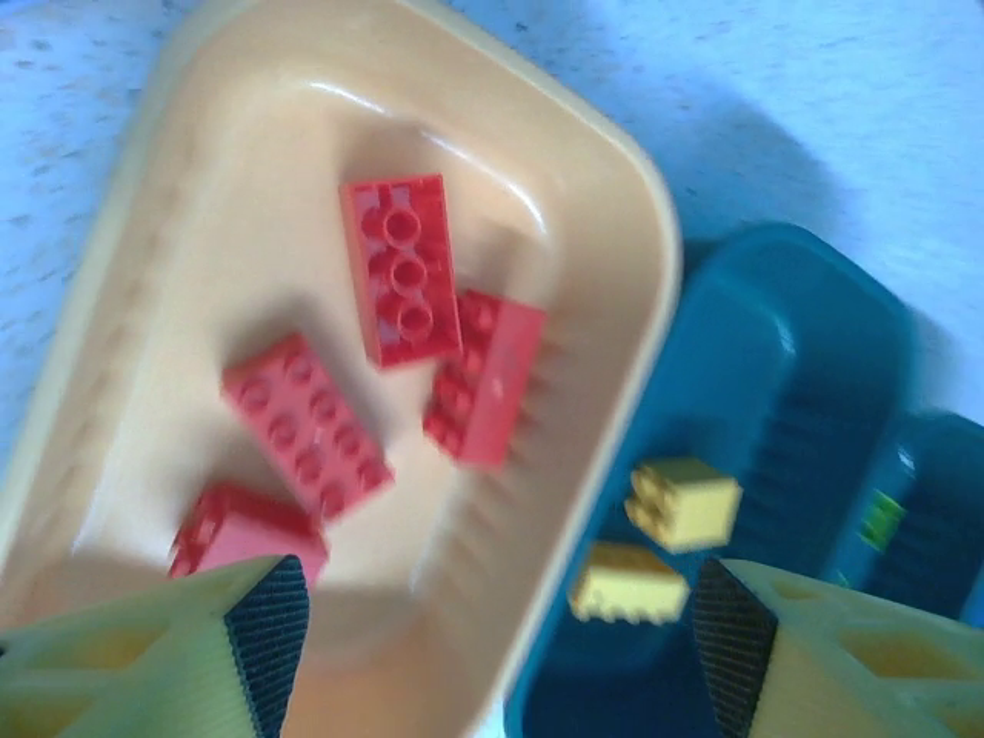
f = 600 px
Question: For this frame, decide whether the end effector is aligned with the red lego near (397, 237) to within 0.02 m.
a. Yes
b. No
Answer: b.

Question: gripper pushed 0.06 m where it points... still short of the red lego near (397, 237)?
a. Yes
b. No
Answer: a.

